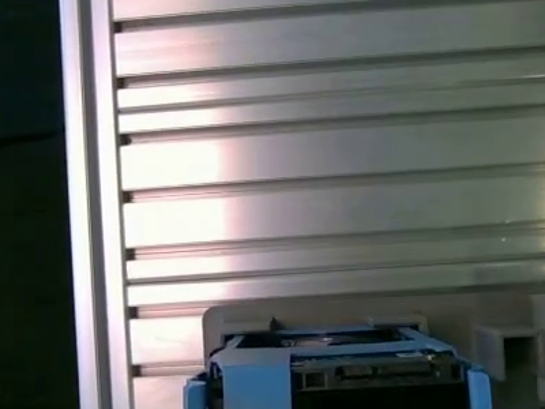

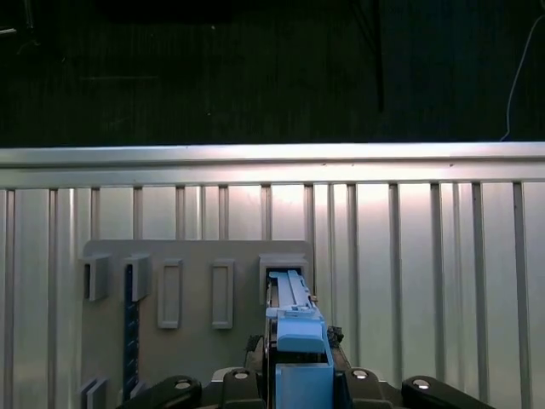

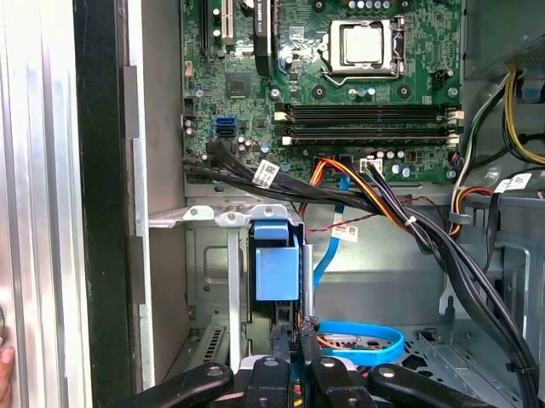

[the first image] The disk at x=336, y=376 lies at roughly 20.6 cm from the camera.
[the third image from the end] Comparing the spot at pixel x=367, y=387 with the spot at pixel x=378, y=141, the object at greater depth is the spot at pixel x=378, y=141.
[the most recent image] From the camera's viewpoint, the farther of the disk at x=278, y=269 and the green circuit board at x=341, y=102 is the green circuit board.
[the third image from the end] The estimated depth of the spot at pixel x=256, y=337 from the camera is 31.4 cm.
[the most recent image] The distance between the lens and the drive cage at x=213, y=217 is 16.2 cm.
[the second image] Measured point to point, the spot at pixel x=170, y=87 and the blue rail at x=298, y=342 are 113.3 cm apart.
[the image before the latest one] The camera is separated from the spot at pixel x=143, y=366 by 29.8 cm.
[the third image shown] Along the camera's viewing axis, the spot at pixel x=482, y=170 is 30.9 cm out.
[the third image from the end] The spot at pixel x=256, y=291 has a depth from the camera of 36.2 cm.
